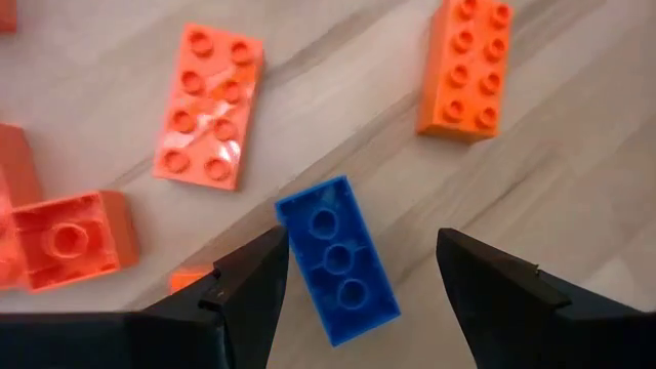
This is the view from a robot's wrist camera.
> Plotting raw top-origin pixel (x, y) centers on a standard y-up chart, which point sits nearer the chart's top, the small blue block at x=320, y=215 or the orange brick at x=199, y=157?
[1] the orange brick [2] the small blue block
[2] the small blue block
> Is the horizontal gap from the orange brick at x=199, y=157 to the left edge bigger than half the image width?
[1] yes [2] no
[2] no
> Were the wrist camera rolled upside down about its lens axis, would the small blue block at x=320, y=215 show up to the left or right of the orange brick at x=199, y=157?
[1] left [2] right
[1] left
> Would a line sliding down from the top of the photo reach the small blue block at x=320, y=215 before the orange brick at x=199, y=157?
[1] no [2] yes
[1] no
